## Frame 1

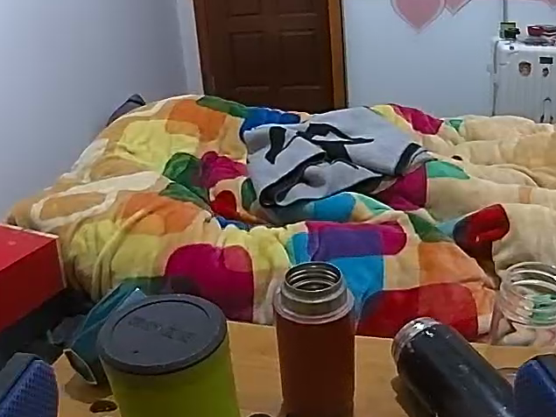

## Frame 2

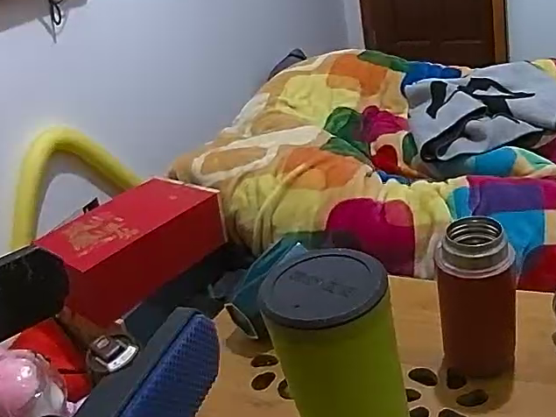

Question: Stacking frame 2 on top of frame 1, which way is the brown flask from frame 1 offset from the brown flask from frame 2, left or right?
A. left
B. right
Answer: A. left

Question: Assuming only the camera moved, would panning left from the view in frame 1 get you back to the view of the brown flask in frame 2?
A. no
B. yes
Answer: B. yes

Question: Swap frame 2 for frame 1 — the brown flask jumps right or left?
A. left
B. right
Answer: A. left

